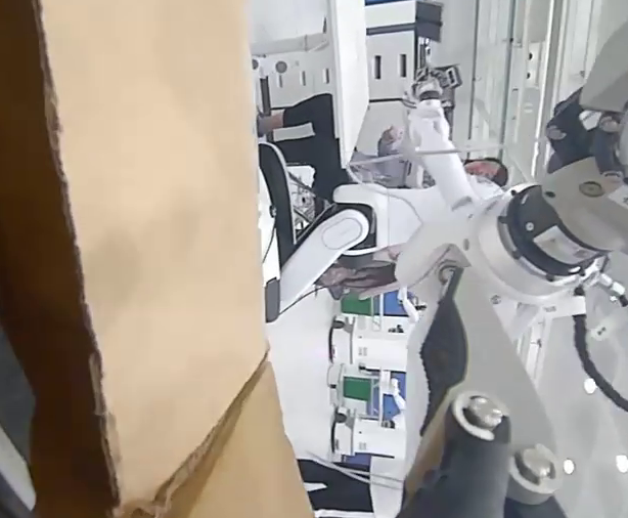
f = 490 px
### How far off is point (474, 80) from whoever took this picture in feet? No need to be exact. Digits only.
28

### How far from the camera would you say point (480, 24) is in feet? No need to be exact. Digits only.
26

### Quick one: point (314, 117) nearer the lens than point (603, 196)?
No.

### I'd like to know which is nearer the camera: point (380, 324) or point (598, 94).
point (598, 94)

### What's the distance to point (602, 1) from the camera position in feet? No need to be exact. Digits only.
25

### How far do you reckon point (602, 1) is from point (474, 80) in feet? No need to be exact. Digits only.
6

